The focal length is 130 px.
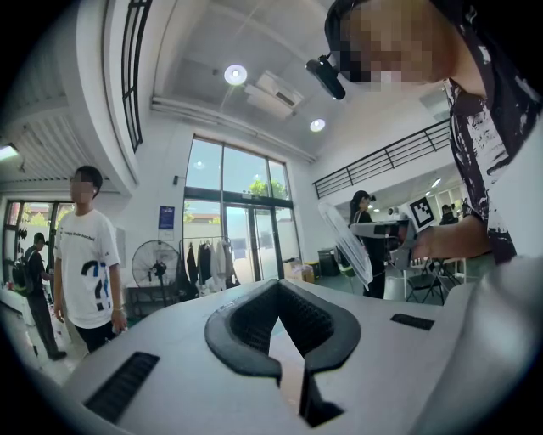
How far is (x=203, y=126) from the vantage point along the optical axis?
10.311 ft

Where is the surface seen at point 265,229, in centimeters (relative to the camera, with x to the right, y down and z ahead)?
(-29.5, 42.0, 398.2)

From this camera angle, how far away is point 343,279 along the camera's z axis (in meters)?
3.355

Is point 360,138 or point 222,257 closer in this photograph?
point 222,257

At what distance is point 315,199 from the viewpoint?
18.644 ft

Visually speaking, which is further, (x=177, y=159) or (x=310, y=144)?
(x=310, y=144)

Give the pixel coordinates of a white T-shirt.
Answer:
[85, 256]

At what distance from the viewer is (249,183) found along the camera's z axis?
408.6cm

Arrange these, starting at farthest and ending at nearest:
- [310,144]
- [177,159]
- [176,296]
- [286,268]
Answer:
1. [310,144]
2. [286,268]
3. [177,159]
4. [176,296]

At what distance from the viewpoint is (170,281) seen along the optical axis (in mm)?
1828

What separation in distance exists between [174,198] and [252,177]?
98.62 inches

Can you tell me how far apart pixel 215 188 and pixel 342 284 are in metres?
4.357

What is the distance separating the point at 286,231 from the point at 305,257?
3.782 ft

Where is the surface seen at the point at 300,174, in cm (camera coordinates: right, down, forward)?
(115.6, -185.0, 546.0)

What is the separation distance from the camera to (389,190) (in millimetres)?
3707

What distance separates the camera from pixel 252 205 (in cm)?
392.5

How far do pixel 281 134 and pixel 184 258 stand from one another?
5441mm

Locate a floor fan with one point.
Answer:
[155,265]

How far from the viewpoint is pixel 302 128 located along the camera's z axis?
5058 mm
